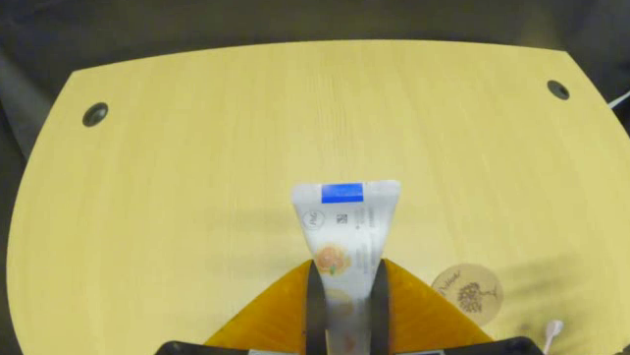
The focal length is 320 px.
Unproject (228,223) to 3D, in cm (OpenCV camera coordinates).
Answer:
(-11.3, 7.0, 39.1)

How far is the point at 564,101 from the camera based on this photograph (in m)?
0.480

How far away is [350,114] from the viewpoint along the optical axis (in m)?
0.480

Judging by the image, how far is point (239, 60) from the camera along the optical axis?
22.02 inches

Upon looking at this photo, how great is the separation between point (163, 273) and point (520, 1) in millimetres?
847

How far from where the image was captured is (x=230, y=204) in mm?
407

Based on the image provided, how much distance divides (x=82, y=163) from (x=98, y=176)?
6.1 cm

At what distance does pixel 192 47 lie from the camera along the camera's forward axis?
1.873 feet

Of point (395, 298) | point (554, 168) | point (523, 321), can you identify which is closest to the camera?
point (395, 298)

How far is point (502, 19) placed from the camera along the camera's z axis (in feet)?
1.665

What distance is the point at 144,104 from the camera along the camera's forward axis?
0.508 metres

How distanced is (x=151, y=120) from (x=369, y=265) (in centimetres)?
49.7

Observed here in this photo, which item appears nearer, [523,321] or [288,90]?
[523,321]

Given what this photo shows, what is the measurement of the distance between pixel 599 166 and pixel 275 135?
0.590 meters

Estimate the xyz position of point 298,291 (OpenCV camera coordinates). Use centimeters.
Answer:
(-0.8, 5.6, 12.7)

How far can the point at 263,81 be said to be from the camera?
1.725 ft

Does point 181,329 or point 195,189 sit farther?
point 195,189

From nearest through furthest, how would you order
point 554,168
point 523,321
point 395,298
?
point 395,298
point 523,321
point 554,168

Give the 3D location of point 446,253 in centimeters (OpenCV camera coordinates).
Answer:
(15.7, 11.0, 34.8)

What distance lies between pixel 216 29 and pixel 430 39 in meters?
0.457

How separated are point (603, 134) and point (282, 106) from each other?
65.7 centimetres

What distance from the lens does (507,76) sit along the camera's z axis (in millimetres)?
521
